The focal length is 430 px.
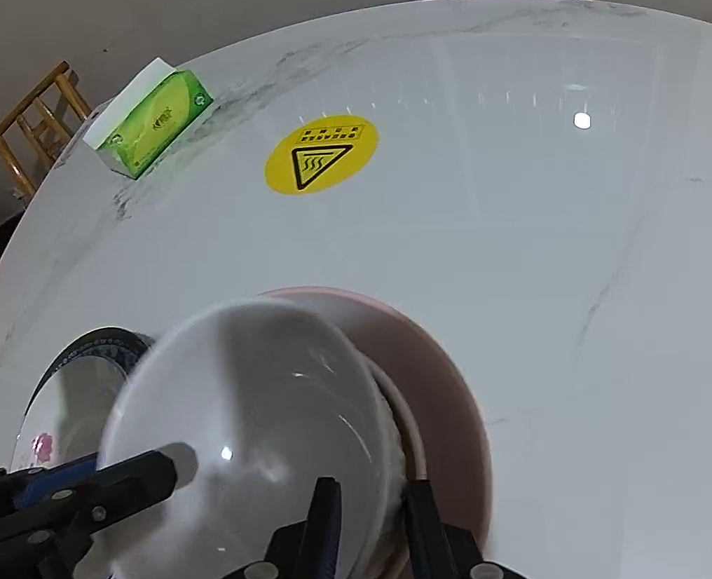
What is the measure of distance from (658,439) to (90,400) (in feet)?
1.213

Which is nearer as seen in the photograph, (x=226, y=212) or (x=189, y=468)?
(x=189, y=468)

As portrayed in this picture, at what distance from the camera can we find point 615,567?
0.140 metres

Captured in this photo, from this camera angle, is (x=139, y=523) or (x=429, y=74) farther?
(x=429, y=74)

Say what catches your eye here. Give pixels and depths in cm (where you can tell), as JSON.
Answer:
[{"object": "pink plate", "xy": [446, 382], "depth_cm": 13.1}, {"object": "smaller white dish", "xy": [411, 424]}]

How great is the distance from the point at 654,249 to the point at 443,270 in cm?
13.3

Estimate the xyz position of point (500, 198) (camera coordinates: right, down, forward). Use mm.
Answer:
(92, -62, 266)

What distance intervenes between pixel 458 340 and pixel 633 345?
3.80 inches

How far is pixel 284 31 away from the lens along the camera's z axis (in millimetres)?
548

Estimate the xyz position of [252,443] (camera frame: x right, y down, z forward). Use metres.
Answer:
(-0.043, 0.061, 0.164)

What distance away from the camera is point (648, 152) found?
0.253 metres

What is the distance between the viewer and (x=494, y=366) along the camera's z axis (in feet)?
0.692

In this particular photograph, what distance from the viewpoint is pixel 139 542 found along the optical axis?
12.4cm

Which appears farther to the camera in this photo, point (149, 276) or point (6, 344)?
point (6, 344)

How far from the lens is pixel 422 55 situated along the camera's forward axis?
0.393 metres

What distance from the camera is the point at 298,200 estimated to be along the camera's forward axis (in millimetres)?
322

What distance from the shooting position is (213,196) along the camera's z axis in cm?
36.6

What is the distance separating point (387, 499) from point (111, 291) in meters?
0.349
